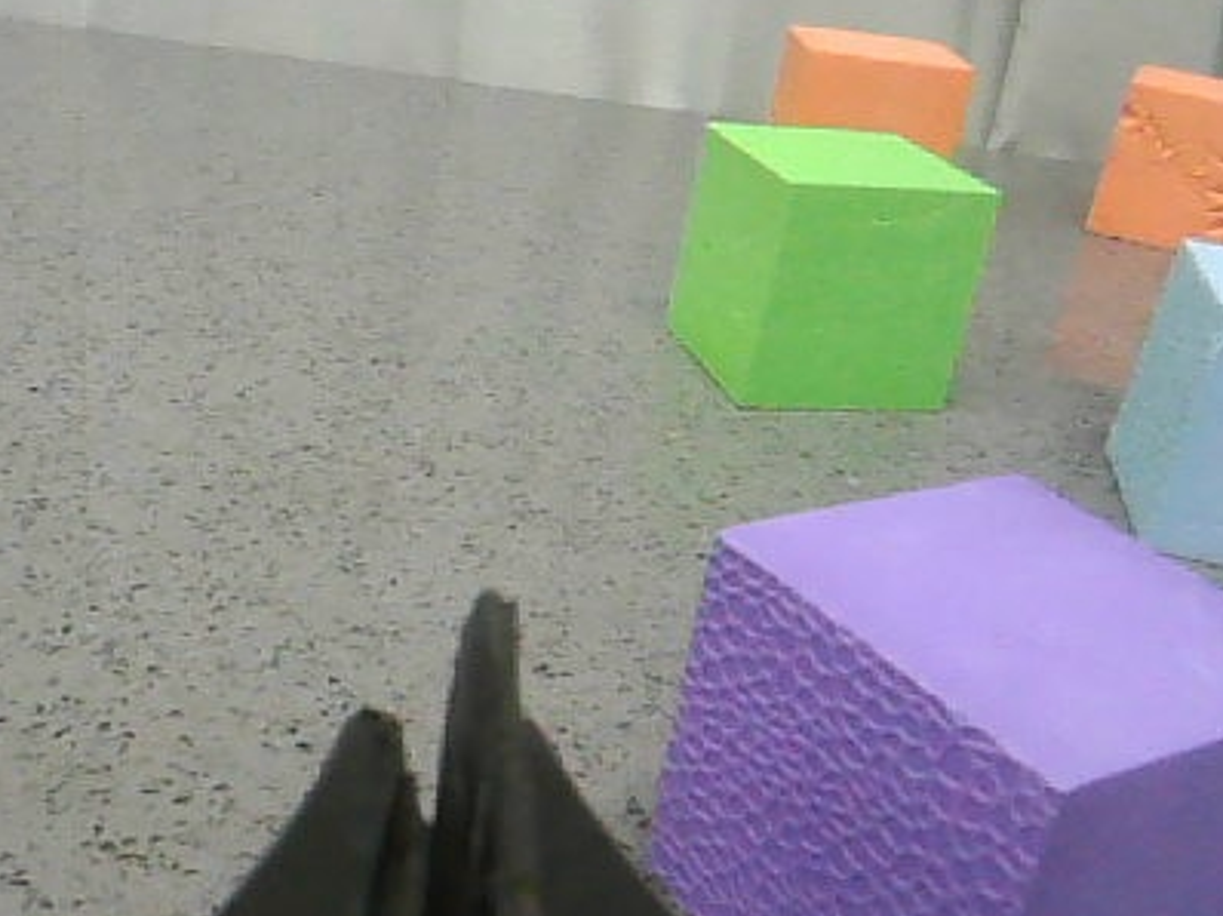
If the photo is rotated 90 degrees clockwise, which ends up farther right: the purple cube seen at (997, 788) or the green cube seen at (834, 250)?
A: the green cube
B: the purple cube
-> A
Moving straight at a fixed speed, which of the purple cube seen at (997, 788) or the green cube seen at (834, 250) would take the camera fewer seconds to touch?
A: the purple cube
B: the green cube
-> A
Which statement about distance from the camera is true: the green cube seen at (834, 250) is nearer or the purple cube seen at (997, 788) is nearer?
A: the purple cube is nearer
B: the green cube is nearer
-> A
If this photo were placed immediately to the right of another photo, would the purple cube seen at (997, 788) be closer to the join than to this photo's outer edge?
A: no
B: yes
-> A
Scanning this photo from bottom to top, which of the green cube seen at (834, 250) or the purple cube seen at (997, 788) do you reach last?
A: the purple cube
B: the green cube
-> B
